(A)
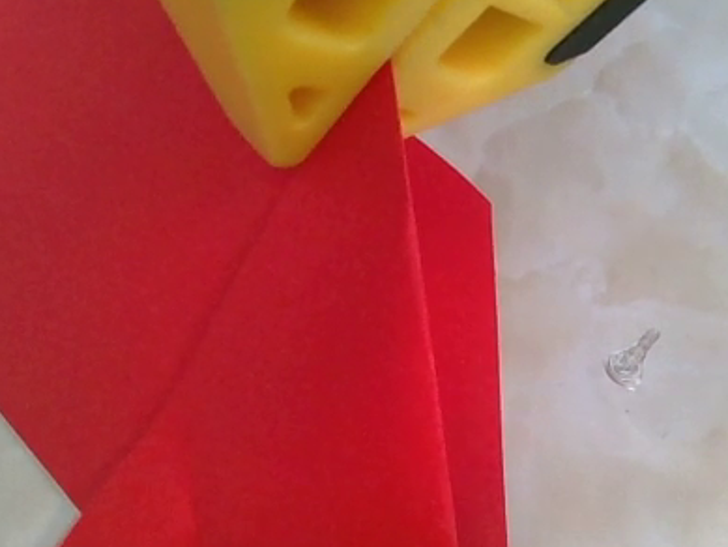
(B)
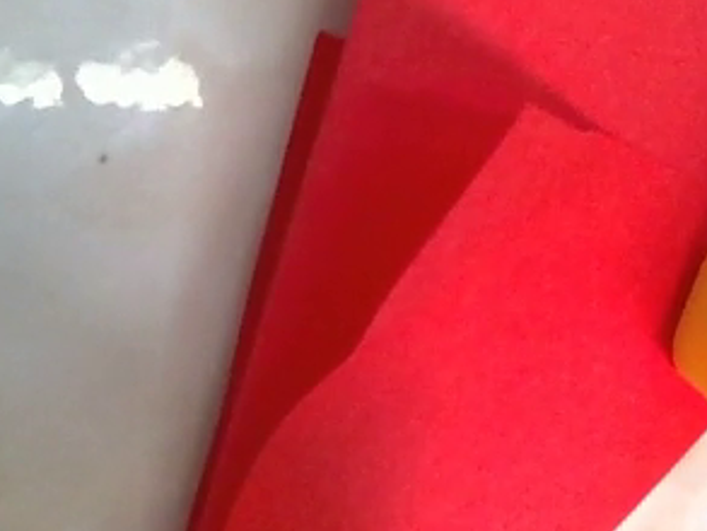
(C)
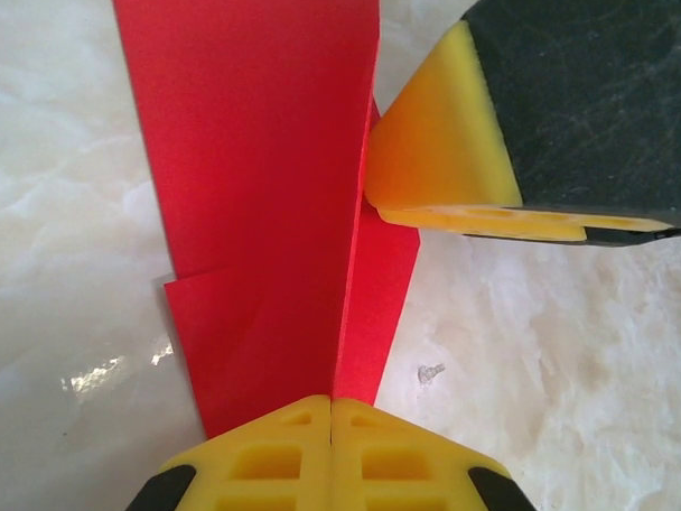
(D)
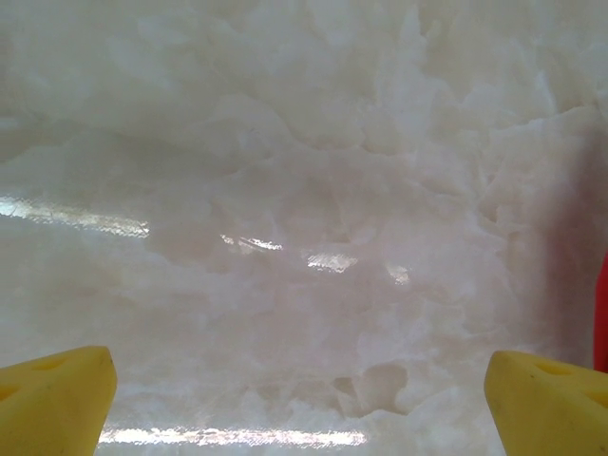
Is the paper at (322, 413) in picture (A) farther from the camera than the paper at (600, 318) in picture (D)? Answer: No
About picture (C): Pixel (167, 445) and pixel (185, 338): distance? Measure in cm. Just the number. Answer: 2.4
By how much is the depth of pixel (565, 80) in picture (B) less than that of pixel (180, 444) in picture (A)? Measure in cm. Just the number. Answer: 2.9
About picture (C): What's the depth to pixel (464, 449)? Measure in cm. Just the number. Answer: 7.0
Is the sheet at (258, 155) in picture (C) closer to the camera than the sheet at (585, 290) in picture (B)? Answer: No
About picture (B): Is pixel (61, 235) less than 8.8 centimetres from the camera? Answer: Yes
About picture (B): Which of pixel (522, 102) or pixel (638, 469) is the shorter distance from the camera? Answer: pixel (522, 102)
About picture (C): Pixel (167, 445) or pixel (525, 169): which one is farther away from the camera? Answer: pixel (167, 445)
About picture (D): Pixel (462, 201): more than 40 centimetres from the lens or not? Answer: No
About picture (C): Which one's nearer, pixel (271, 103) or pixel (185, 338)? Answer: pixel (185, 338)
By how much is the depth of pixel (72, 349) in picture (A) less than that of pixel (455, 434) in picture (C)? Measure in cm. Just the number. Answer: 2.7
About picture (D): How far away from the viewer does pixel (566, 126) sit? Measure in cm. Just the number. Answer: 21.0
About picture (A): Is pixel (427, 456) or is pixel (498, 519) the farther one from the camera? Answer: pixel (498, 519)
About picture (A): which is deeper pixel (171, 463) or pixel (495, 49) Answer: pixel (171, 463)
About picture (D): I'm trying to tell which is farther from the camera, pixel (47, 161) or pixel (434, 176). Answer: pixel (434, 176)
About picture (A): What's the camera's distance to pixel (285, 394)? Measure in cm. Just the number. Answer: 10.6
